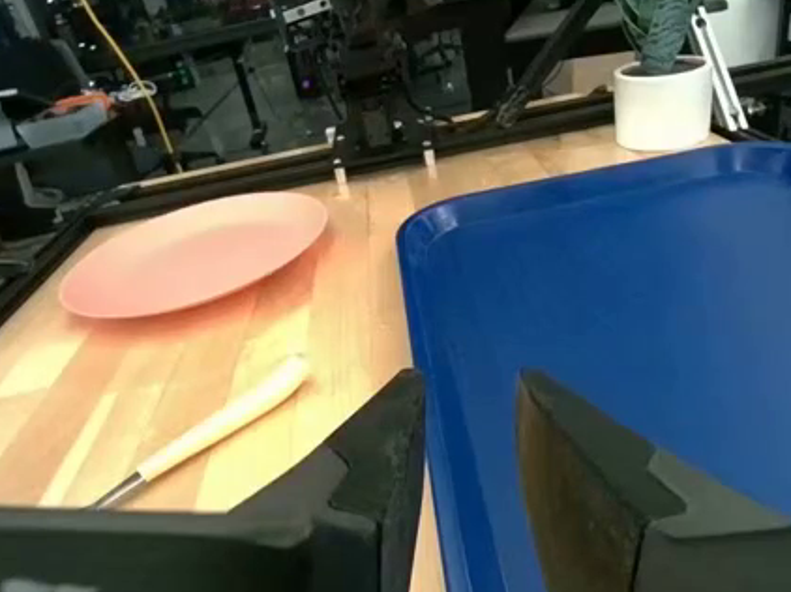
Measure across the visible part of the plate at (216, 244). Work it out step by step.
Actual span ≈ 24.4 cm
Opposite edges: (60, 300), (325, 211)
Span in pixels = √((325 − 60)² + (300 − 211)²) = 280 px
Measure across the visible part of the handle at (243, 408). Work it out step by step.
Actual span ≈ 10.9 cm
Opposite edges: (145, 479), (307, 364)
Span in pixels = √((307 − 145)² + (479 − 364)²) = 199 px
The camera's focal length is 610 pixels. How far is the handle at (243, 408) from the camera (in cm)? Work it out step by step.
Distance = focal length × actual span ÷ span in pixels = 610 × 10.9 ÷ 199 = 33.4 cm
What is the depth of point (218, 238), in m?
0.633
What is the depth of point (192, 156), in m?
3.325
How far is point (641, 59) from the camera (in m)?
0.618
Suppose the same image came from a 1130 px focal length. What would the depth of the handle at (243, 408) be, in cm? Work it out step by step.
Distance = focal length × actual span ÷ span in pixels = 1130 × 10.9 ÷ 199 = 61.9 cm
